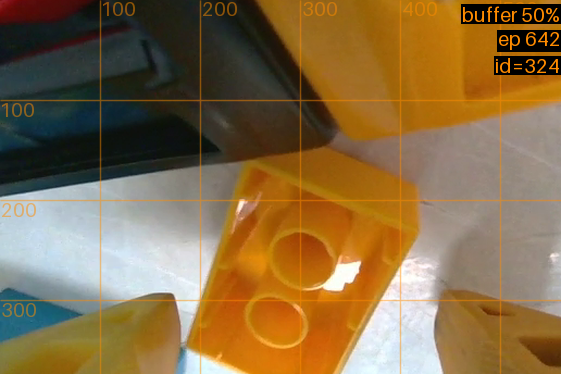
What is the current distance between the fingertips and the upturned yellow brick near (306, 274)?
1.7 cm

